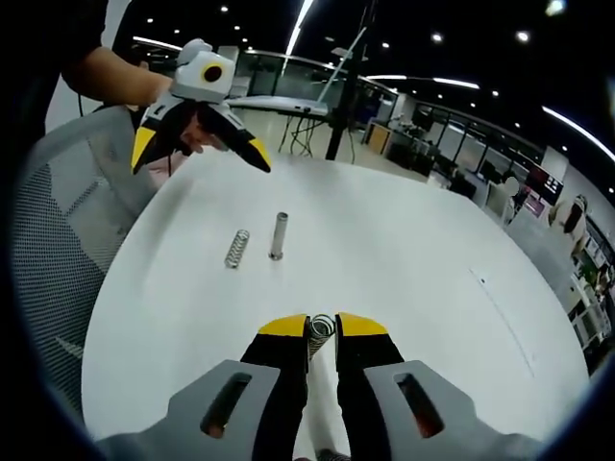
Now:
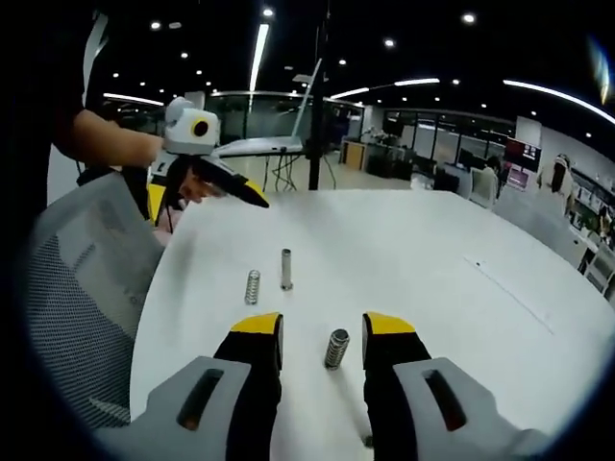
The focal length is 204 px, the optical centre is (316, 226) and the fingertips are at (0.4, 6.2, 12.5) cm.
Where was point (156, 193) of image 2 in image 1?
[142, 137]
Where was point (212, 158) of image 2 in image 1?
[221, 108]
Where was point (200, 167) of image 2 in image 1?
[206, 115]
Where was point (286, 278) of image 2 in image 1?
[277, 245]
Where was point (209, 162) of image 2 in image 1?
[217, 112]
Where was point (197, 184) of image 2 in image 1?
[201, 133]
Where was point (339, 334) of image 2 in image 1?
[321, 329]
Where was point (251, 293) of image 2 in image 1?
[234, 255]
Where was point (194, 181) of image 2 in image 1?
[198, 129]
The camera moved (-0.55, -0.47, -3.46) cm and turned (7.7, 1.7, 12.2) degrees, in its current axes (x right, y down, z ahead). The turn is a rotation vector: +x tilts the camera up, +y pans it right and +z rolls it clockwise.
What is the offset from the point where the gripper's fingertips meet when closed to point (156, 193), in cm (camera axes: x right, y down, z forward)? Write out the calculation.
Same point in image 1: (142, 137)
Lens distortion: too large to triangulate
Estimated depth ≈ 16.6 cm
Right of the camera ≈ -17.2 cm
Down from the camera ≈ -3.5 cm
From the fingertips = (right, down, depth) − fingertips = (-17.2, -3.5, 16.6) − (0.4, 6.2, 12.5) = (-17.6, -9.7, 4.1) cm
Between the fingers? no
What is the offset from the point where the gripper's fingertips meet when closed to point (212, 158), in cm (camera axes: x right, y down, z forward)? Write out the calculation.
Same point in image 1: (221, 108)
Lens distortion: too large to triangulate
Estimated depth ≈ 25.1 cm
Right of the camera ≈ -14.7 cm
Down from the camera ≈ -9.6 cm
From the fingertips = (right, down, depth) − fingertips = (-14.7, -9.6, 25.1) − (0.4, 6.2, 12.5) = (-15.1, -15.8, 12.6) cm
Between the fingers? no
